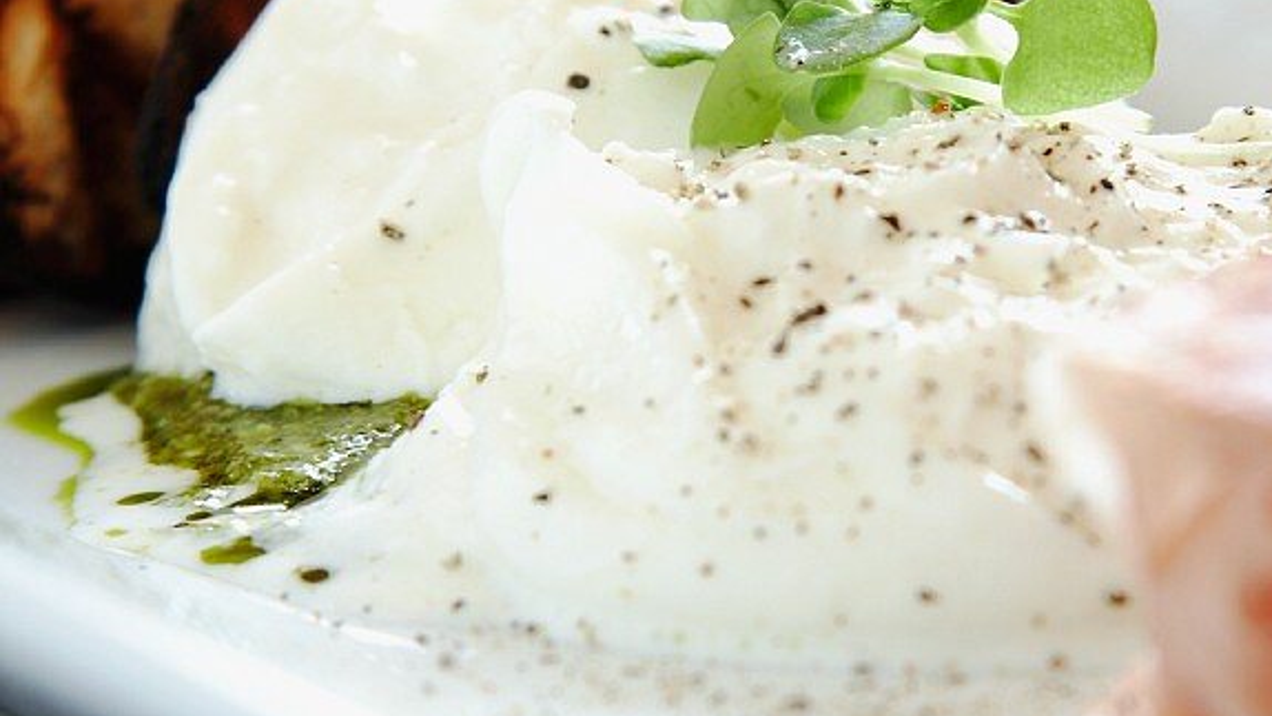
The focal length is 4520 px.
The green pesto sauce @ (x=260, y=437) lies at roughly 14.2 in from the camera.
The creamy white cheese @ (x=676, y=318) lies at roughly 12.8 in from the camera.
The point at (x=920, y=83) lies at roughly 14.3 in from the camera.
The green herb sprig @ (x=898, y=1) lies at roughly 14.6 in from the camera.
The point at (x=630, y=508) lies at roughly 12.5 in from the camera.
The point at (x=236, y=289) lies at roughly 14.8 in from the camera.
